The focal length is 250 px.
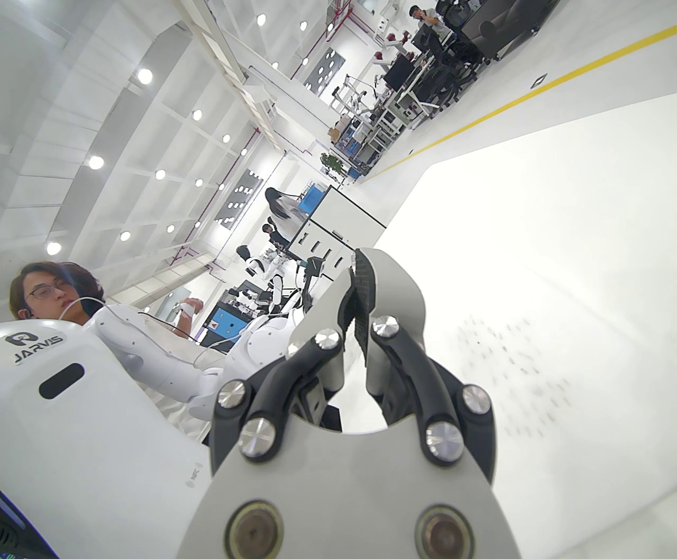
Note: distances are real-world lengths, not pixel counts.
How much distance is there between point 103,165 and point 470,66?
209.02 inches

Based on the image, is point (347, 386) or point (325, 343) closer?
point (325, 343)

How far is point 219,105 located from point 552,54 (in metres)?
4.81

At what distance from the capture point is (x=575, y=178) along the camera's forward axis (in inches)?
10.94

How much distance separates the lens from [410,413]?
7.2 centimetres

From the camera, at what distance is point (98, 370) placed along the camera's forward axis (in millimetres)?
373

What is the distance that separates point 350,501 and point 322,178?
6361mm

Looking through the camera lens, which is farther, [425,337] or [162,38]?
[162,38]

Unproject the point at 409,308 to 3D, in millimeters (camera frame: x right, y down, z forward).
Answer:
(27, 16, 99)

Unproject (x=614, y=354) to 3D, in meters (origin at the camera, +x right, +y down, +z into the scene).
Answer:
(0.194, 0.062, 0.164)

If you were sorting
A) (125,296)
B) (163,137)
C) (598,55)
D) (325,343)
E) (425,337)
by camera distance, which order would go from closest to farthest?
(325,343)
(425,337)
(598,55)
(163,137)
(125,296)

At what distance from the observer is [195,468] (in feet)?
1.23

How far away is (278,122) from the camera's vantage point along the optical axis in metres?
5.74

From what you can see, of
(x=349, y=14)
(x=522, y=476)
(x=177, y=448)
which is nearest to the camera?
(x=522, y=476)

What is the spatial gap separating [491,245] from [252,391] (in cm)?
36.5

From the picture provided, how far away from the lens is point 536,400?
192 millimetres

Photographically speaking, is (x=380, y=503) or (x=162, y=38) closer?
(x=380, y=503)

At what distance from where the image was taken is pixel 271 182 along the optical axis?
5.99 meters

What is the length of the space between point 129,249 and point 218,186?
2.37 m

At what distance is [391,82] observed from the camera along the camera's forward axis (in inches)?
162.41

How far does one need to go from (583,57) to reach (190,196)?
6.14 meters

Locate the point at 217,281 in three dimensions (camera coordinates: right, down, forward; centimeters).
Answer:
(-285.5, 32.7, 582.8)

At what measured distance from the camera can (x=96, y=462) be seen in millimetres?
292
